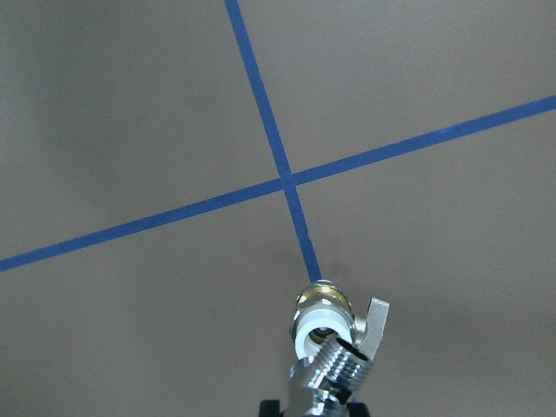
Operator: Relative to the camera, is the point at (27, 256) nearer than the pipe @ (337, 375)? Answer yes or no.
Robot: no
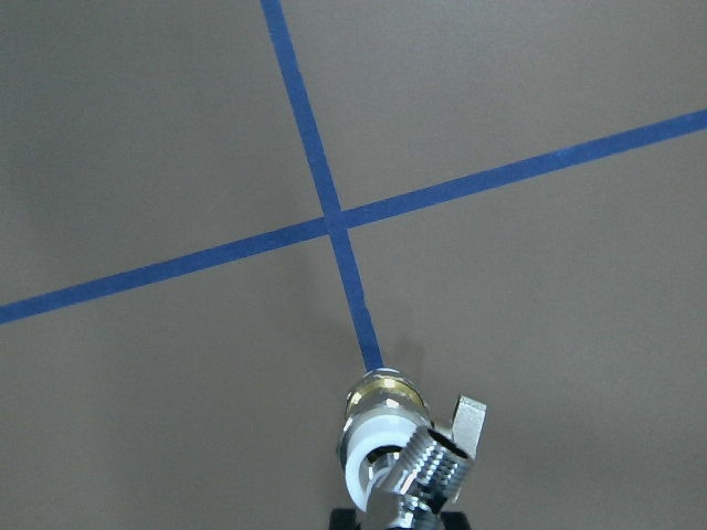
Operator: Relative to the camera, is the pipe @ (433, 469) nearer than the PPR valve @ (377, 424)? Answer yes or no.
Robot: yes
